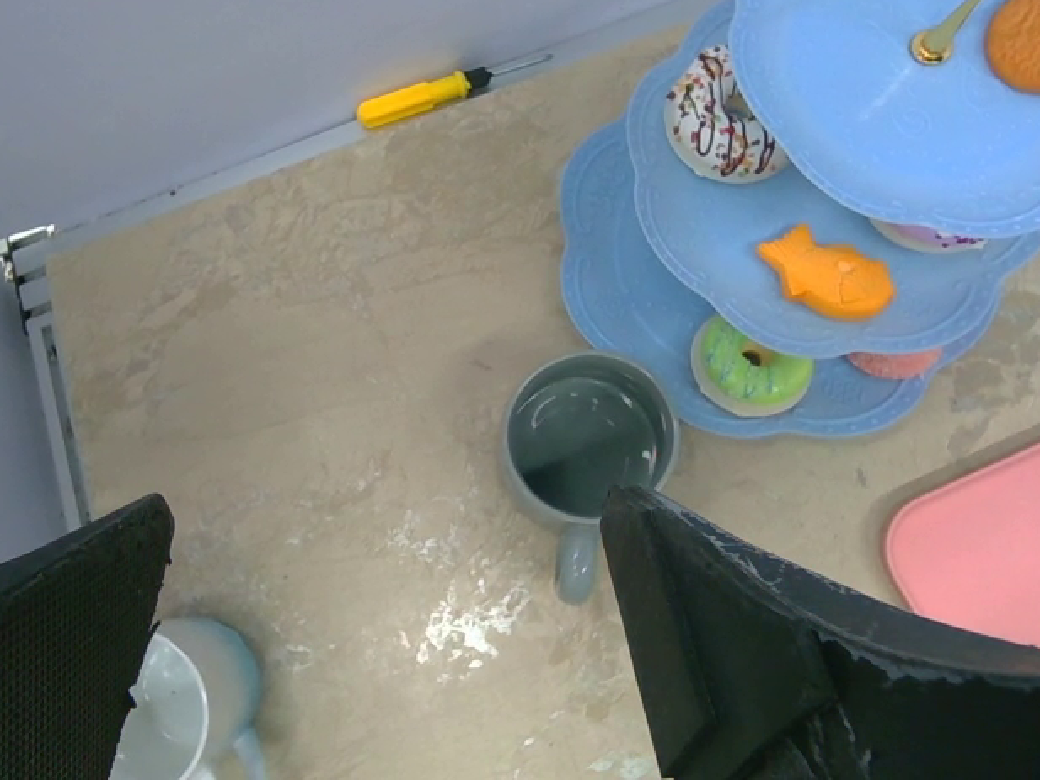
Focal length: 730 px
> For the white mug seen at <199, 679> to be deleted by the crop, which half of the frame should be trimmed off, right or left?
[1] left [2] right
1
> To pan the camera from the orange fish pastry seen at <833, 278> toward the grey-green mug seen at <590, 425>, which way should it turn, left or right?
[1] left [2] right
1
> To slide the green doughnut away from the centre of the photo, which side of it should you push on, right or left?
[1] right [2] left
2
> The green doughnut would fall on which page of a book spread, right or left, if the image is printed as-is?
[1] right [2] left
1
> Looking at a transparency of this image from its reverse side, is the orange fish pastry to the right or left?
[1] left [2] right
1
